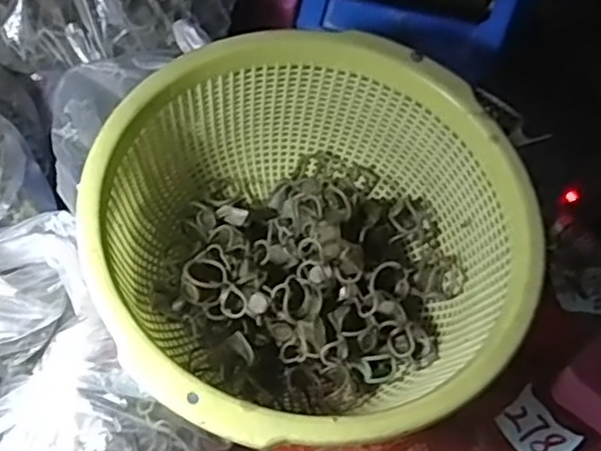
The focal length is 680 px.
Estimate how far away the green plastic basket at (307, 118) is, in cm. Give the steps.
Opposite edges: (77, 239), (543, 239)
Physical size: about 21.6 cm
Size in pixels = 543 - 77 = 466 px
Distance from the camera = focal length * physical size / size in pixels = 680 * 21.6 / 466 = 31.5 cm
